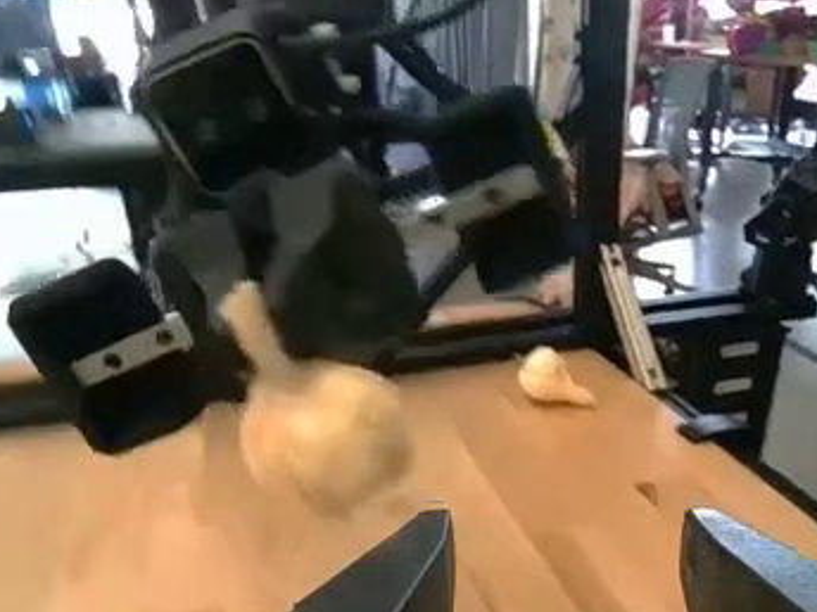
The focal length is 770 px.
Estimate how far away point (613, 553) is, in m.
0.48
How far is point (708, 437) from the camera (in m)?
0.61
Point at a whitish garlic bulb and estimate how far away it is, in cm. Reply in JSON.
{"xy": [545, 378], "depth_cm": 65.8}
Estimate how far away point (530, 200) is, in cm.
25.9
